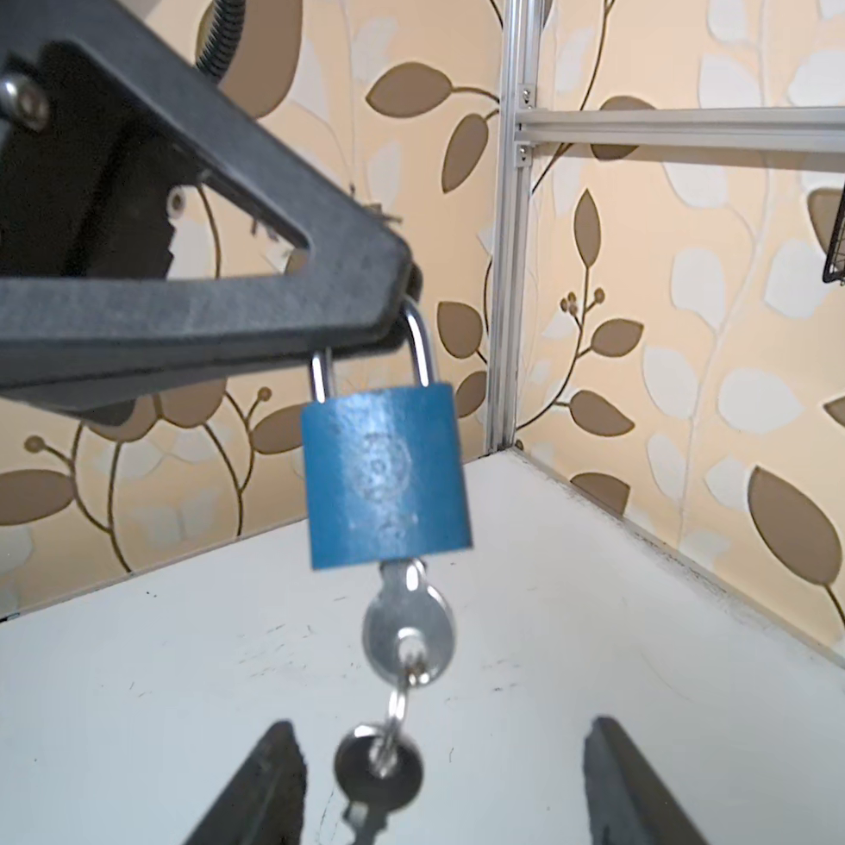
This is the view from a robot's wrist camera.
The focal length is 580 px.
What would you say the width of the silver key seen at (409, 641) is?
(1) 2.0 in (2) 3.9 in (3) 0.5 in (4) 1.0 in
(3)
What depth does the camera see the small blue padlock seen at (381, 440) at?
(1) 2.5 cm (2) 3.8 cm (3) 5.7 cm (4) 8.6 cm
(4)
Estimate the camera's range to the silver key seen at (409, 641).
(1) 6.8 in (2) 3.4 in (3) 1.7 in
(2)
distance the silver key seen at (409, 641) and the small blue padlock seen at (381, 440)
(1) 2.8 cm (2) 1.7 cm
(1)
